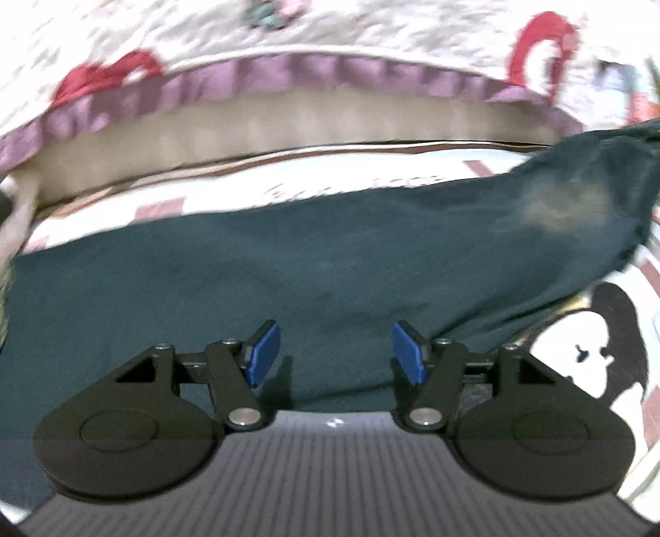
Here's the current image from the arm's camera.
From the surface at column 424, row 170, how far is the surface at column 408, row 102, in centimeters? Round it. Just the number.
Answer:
11
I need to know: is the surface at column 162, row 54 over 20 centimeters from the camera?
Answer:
yes
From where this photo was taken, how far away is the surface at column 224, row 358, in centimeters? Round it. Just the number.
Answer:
9
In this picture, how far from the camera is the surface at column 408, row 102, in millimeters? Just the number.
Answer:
397
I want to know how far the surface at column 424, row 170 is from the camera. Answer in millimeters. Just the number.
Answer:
394
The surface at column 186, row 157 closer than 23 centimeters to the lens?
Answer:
no
